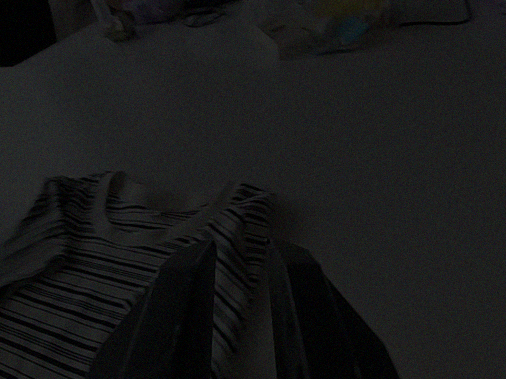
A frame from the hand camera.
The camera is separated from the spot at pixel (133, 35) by 80.3 cm.
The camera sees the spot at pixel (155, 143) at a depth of 42.4 cm.
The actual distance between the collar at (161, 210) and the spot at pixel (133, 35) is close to 63.3 cm.
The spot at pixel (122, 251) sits 29.0 cm from the camera.
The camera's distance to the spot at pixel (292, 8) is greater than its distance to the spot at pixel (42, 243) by 23.4 cm.
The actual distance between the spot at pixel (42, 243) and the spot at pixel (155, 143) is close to 17.6 cm.
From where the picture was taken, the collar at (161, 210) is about 32.3 cm away.
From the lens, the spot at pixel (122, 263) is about 27.9 cm away.
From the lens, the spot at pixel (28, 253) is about 30.2 cm away.
